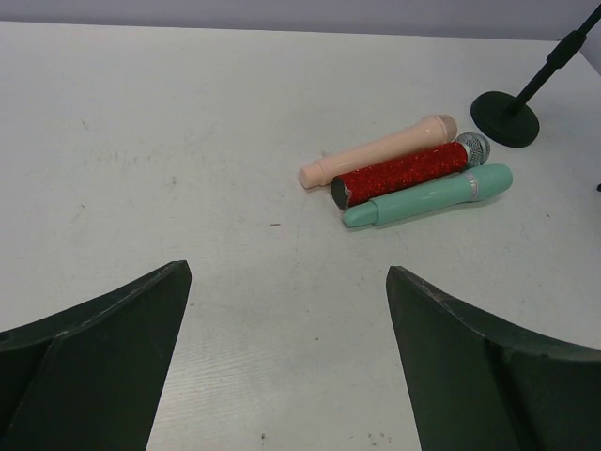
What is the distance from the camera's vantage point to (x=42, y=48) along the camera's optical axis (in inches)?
18.91

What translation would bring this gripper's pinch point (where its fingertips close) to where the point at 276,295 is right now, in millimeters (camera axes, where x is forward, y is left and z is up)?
(226, 17, -50)

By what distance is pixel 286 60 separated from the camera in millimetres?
559

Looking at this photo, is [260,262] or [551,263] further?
[551,263]

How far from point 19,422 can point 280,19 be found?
2.115ft

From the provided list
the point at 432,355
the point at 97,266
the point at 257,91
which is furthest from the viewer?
the point at 257,91

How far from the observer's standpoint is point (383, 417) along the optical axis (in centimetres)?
33.8

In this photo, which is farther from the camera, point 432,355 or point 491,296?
point 491,296

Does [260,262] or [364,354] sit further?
[260,262]

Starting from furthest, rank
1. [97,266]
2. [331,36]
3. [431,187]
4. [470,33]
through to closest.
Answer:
1. [470,33]
2. [331,36]
3. [431,187]
4. [97,266]

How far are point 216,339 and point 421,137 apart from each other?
1.143 feet

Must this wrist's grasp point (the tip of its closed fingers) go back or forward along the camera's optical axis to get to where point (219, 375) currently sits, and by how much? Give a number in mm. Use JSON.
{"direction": "forward", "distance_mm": 180}

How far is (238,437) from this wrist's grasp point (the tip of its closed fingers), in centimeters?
22.9

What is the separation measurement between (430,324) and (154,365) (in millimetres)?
86

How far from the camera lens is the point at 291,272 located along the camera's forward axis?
39.1 centimetres

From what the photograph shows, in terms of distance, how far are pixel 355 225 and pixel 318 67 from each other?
28.6 cm

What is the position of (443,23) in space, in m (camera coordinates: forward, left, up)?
(0.670, -0.267, 0.379)

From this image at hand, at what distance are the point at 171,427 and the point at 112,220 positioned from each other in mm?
209

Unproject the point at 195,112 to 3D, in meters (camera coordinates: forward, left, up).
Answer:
(0.474, 0.132, 0.151)

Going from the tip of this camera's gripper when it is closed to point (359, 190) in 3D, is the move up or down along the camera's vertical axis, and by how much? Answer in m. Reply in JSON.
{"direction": "up", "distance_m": 0.062}

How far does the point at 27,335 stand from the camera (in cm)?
7.5

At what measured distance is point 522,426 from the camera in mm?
63

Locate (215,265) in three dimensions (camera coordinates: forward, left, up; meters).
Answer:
(0.379, 0.085, -0.037)

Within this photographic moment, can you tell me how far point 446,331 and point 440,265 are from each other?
14.37 inches

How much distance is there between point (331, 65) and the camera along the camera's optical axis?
22.58 inches

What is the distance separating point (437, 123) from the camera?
0.48 m

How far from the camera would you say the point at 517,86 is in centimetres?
64.2
